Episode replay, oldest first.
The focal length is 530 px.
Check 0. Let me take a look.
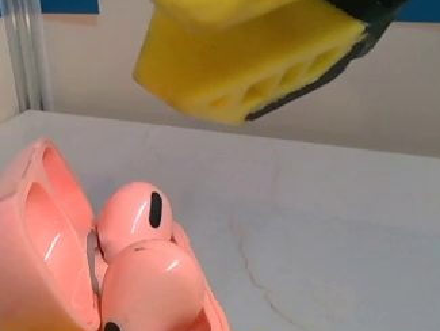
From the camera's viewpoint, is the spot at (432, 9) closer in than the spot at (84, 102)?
yep
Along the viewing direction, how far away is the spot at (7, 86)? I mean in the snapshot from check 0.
29.1 inches
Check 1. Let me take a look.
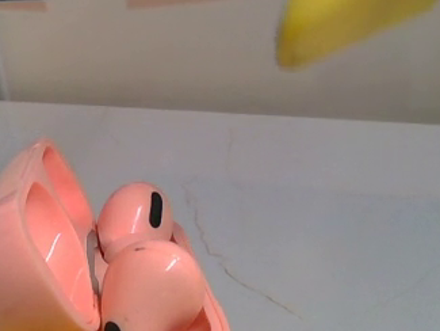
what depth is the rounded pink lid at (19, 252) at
2.4 inches
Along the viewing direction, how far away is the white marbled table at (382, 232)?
15.7 inches
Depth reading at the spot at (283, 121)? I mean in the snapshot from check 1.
23.5 inches
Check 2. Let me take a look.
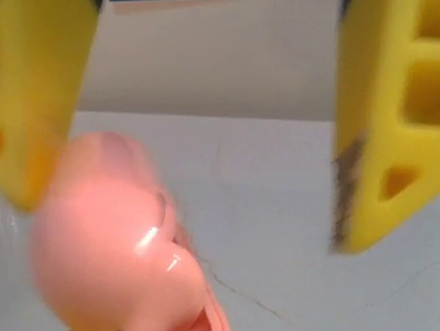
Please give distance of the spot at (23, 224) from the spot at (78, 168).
15.5 inches
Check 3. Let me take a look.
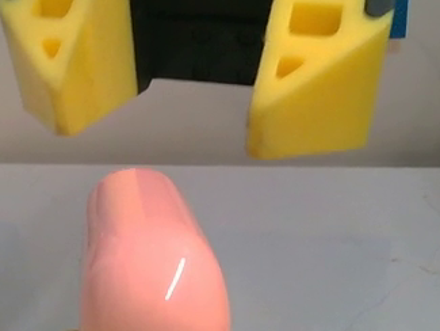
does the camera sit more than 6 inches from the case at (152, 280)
nope
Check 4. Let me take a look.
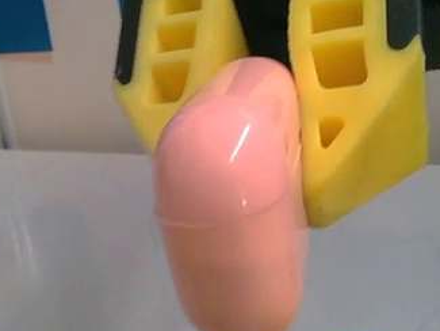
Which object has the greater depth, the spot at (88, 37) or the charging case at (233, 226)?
the spot at (88, 37)
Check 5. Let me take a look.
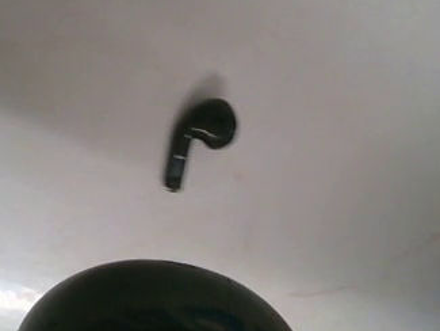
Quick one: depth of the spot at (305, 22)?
7.0 inches
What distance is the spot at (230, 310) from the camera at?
2.9 inches
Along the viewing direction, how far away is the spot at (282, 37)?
6.9 inches
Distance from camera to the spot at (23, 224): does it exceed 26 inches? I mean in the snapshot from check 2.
nope
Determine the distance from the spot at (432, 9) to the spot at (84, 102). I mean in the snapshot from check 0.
18.3 inches
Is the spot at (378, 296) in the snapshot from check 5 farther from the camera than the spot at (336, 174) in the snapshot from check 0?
nope
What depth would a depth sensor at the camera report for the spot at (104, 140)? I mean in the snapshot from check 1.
22.5 inches
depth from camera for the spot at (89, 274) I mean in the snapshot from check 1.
3.0 inches
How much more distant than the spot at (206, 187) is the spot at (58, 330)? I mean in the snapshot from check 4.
11.6 inches
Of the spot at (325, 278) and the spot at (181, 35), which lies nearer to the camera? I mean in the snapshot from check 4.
the spot at (181, 35)
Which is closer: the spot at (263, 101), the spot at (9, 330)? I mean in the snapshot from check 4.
the spot at (263, 101)
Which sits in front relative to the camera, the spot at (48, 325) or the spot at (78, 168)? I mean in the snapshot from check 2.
the spot at (78, 168)
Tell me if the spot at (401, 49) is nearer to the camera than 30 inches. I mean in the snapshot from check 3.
yep
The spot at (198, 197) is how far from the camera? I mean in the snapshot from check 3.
21.8 inches
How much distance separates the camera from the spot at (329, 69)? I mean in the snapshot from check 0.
6.1 inches
